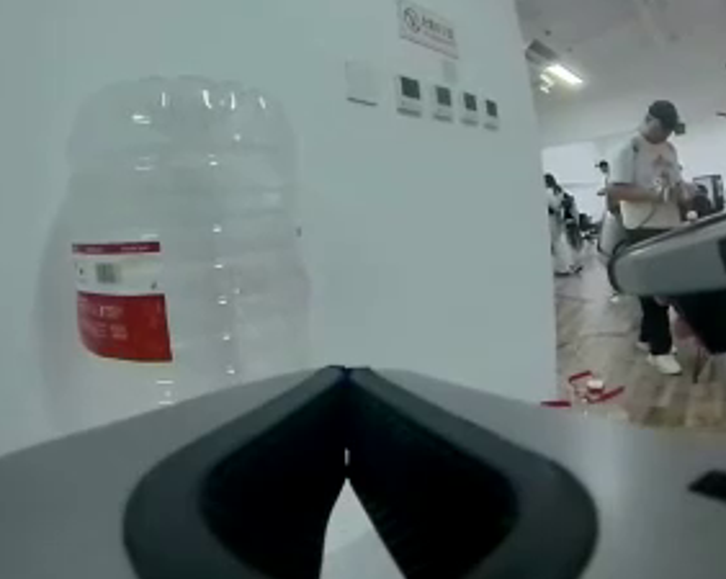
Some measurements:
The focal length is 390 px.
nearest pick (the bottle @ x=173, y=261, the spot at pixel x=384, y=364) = bottle @ x=173, y=261
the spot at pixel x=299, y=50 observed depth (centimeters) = 61.5
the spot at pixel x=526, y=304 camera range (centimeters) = 129.5
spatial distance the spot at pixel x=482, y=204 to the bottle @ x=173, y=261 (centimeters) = 95.1
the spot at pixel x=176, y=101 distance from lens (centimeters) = 27.6
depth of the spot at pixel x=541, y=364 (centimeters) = 142.8
